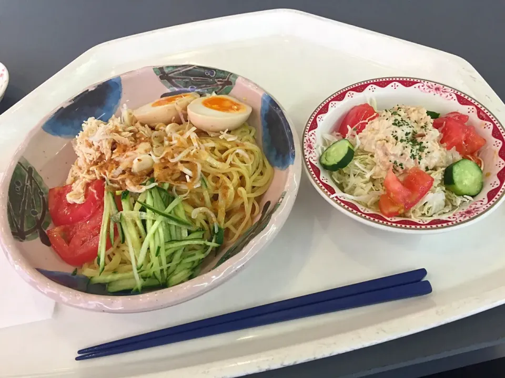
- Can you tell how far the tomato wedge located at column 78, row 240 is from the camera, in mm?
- Approximately 340 millimeters
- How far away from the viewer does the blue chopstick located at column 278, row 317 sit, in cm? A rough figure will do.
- Approximately 31 centimeters
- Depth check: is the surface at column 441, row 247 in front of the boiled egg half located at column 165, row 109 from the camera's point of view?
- Yes
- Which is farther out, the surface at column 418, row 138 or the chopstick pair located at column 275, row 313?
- The surface at column 418, row 138
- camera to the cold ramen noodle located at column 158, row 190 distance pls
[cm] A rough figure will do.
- Approximately 35 centimeters
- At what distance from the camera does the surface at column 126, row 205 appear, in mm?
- Approximately 341 millimeters
